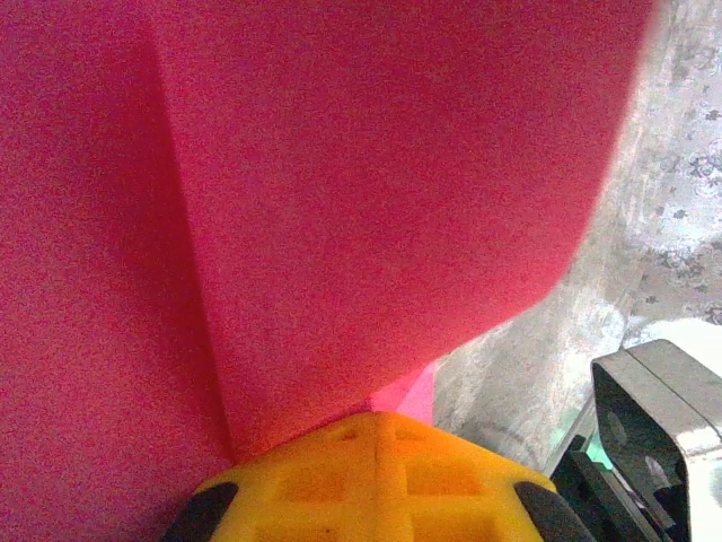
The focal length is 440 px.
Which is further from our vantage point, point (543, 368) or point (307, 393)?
point (543, 368)

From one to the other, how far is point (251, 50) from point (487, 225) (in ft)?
0.243

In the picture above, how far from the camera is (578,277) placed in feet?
0.750

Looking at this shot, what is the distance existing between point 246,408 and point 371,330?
0.089ft

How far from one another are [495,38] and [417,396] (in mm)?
79

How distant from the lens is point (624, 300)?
43.9cm

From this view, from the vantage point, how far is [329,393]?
3.12 inches

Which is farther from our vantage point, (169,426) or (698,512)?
(698,512)

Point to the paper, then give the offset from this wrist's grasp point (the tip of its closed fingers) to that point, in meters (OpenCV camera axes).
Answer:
(339, 192), offset (-0.005, -0.047, -0.027)

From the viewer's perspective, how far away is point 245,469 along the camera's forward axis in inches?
2.65

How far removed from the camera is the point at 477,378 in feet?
0.491

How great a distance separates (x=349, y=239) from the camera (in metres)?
0.071

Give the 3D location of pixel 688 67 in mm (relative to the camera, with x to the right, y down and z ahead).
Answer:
(236, -150, 321)

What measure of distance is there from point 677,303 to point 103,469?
676mm

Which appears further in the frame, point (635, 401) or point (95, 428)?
point (635, 401)

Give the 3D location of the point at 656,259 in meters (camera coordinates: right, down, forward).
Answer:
(0.379, -0.016, 0.574)

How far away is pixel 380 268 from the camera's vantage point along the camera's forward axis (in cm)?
7.9

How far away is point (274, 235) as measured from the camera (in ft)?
0.195
